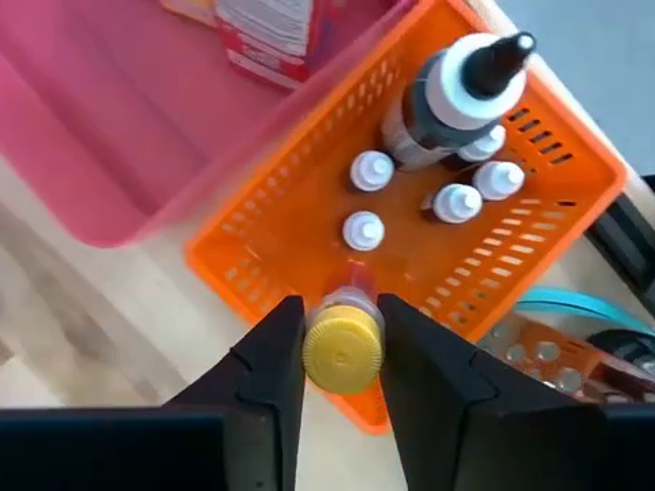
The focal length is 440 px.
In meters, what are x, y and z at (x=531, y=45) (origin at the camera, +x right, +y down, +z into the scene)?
(0.053, -0.052, 0.117)

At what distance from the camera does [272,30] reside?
0.516 feet

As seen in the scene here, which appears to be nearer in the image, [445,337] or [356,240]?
[445,337]

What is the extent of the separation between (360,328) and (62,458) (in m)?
0.058

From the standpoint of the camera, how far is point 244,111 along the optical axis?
231 mm

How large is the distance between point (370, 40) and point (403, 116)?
0.109ft

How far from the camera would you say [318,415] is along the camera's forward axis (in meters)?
0.239

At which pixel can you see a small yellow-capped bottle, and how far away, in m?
(343, 345), 0.086 m

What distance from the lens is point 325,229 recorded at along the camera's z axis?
0.234m

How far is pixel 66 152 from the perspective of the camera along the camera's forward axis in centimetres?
21.5

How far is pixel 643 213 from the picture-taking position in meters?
0.239

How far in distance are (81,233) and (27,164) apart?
3.4 centimetres

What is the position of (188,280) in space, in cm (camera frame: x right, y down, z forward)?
(-7.3, 1.8, 23.2)

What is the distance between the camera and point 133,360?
23.1 cm

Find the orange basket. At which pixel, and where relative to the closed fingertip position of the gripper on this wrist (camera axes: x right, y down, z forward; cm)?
[262,233], offset (-4.0, -2.4, 12.2)

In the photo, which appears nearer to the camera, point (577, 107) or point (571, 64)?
point (577, 107)

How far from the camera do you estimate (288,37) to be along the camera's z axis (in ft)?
0.516

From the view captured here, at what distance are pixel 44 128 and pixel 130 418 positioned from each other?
8.88 inches

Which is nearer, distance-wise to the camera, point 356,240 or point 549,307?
point 356,240
